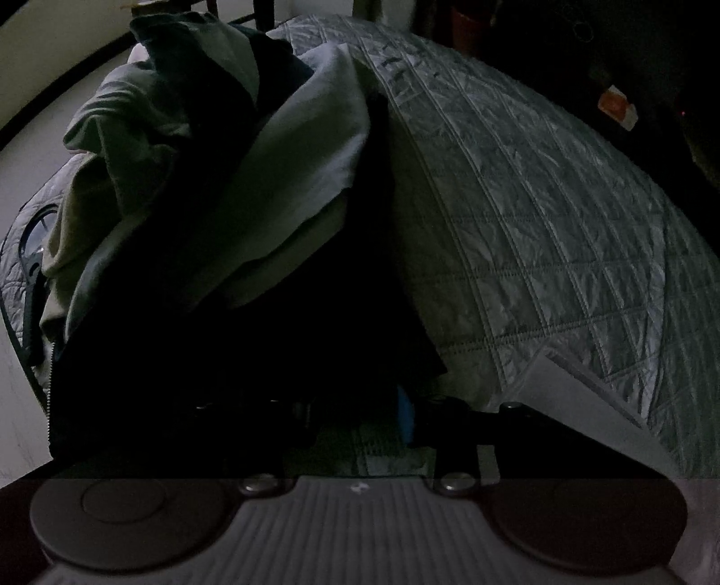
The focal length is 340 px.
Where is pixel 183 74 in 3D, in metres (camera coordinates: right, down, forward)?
(-0.091, -0.120, 0.126)

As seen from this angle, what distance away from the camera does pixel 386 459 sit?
0.180 metres

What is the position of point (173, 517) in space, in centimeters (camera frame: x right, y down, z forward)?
(-3.7, 4.2, 4.9)

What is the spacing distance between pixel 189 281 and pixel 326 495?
138mm

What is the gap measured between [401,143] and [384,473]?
0.272 metres

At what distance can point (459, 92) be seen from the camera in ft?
1.120

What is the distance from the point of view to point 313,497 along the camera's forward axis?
0.060 meters

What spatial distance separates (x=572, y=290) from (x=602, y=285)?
0.045 m

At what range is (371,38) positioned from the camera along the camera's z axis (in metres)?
0.388

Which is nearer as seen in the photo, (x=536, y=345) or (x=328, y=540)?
(x=328, y=540)

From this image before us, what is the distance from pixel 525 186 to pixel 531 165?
1.56 inches

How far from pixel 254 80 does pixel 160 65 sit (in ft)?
0.257

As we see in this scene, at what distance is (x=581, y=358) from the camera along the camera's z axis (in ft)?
0.706

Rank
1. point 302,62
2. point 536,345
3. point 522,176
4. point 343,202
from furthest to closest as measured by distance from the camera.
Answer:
point 522,176 → point 302,62 → point 536,345 → point 343,202

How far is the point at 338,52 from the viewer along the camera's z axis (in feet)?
0.729

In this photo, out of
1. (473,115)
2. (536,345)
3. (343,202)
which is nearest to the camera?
(343,202)

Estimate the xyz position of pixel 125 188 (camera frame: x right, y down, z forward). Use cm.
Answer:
(-10.0, -5.0, 11.3)

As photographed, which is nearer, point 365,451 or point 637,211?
point 365,451

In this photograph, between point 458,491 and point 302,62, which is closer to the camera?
point 458,491

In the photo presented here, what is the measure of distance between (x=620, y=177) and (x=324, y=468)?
47.5 centimetres

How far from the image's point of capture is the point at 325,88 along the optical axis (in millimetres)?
189

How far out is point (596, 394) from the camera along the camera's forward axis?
204mm

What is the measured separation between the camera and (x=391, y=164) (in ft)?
0.891
